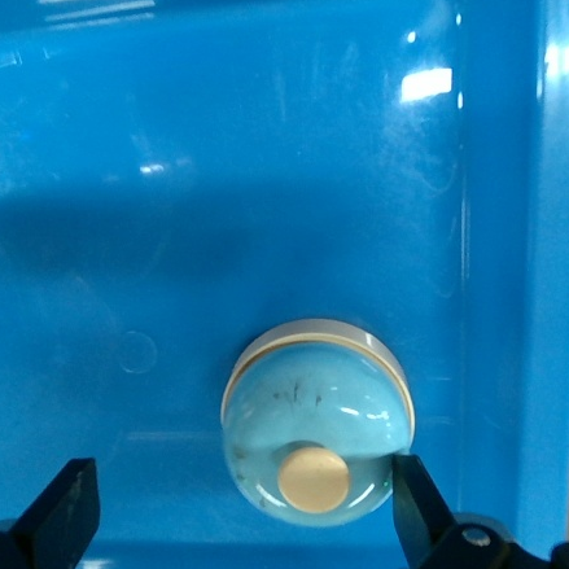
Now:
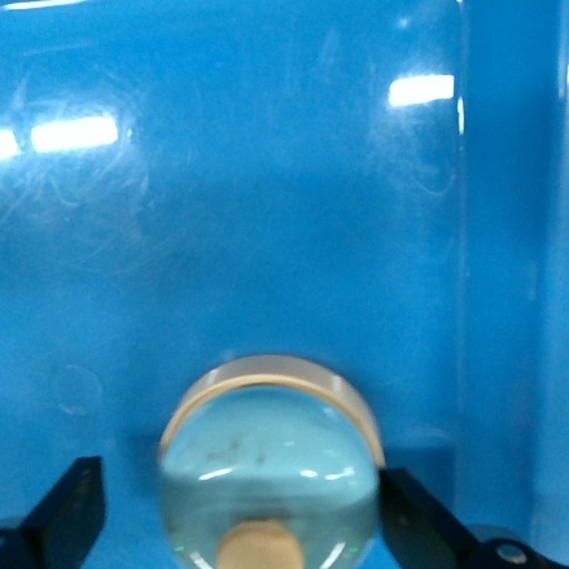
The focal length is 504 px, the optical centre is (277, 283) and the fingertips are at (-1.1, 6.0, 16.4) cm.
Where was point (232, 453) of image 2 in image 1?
[293, 394]
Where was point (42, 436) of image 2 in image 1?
[106, 391]
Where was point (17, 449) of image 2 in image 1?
[83, 403]
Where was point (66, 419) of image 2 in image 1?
[127, 377]
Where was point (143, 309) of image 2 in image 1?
[192, 282]
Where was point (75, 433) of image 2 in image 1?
[136, 388]
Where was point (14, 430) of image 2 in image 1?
[80, 388]
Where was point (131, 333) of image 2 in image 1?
[183, 303]
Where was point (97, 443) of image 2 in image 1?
[159, 397]
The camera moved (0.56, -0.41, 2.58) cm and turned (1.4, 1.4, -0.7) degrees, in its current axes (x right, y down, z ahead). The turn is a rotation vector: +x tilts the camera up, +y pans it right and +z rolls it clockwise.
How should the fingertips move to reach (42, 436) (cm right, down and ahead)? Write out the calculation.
Match in image 1: (106, 391)
Lens distortion: small
With the camera's turn undone = (106, 391) rotated by (-1.4, -1.4, 0.7) degrees = (90, 403)
Parallax in x = 90 - 42 = 48 px
Pixels from centre = 90 - 277 = -187 px
Depth = (focal length · move right - pixels from centre · move ahead) / parallax = (504 · 0.56 - (-187) · 2.58) / 48 = (282.24 - (-482.46)) / 48 = 764.7 / 48 = 15.9 cm
Right of the camera = (x - centre x) · depth / focal length = (42 - 277) · 15.9 / 504 = -7.4 cm
Down from the camera = (y - centre y) · depth / focal length = (436 - 283) · 15.9 / 504 = 4.8 cm
From the fingertips = (right, down, depth) - fingertips = (-7.4, 4.8, 15.9) - (-1.1, 6.0, 16.4) = (-6.3, -1.2, -0.5) cm
Is that point where the fingertips would close? no
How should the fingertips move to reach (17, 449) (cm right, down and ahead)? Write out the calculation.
Match in image 1: (83, 403)
Lens distortion: small
With the camera's turn undone = (83, 403) rotated by (-1.4, -1.4, 0.7) degrees = (66, 415)
Parallax in x = 66 - 17 = 49 px
Pixels from centre = 66 - 277 = -211 px
Depth = (focal length · move right - pixels from centre · move ahead) / parallax = (504 · 0.56 - (-211) · 2.58) / 49 = (282.24 - (-544.38)) / 49 = 826.62 / 49 = 16.9 cm
Right of the camera = (x - centre x) · depth / focal length = (17 - 277) · 16.9 / 504 = -8.7 cm
Down from the camera = (y - centre y) · depth / focal length = (449 - 283) · 16.9 / 504 = 5.6 cm
From the fingertips = (right, down, depth) - fingertips = (-8.7, 5.6, 16.9) - (-1.1, 6.0, 16.4) = (-7.6, -0.4, 0.5) cm
Is that point where the fingertips would close? no
